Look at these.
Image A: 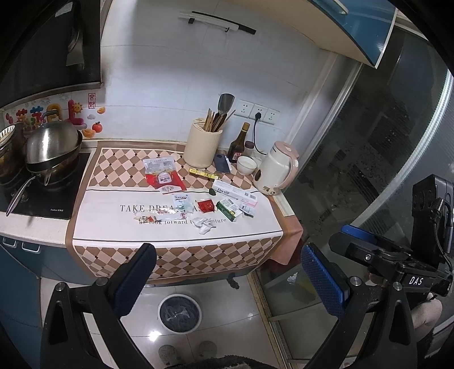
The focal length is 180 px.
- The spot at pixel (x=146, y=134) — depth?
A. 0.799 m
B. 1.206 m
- A
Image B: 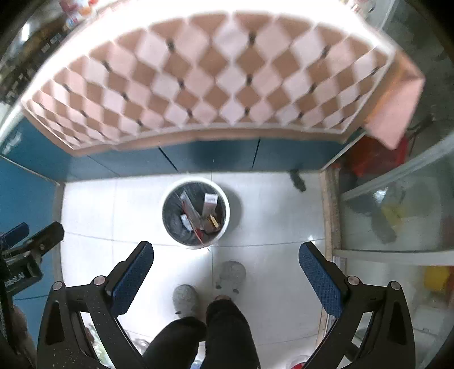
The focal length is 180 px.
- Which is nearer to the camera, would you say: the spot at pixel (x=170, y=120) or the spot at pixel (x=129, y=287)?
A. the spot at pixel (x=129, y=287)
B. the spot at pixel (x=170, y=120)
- A
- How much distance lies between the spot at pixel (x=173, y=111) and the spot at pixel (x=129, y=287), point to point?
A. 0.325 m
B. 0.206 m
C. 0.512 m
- A
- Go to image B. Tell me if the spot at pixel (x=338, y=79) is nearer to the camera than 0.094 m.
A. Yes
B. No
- B
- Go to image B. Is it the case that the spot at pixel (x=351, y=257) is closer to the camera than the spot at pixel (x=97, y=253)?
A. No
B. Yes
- B
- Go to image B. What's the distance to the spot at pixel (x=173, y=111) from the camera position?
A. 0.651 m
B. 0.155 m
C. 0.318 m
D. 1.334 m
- C
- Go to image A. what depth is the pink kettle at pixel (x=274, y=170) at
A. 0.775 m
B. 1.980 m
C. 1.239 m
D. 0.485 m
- A
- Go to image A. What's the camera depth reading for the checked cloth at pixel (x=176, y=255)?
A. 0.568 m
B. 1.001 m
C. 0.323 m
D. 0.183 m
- A
